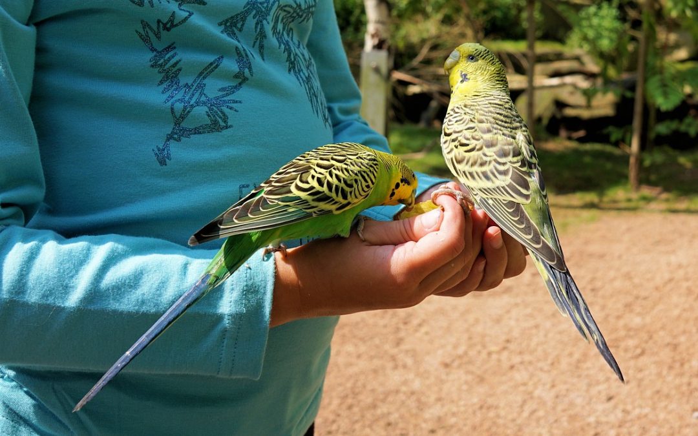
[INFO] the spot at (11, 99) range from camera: 35.0 cm.
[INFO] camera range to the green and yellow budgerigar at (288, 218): 39.0 cm.
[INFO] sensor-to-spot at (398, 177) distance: 44.8 cm.
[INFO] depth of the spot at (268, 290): 35.9 cm.
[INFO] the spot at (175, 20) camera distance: 39.7 cm.
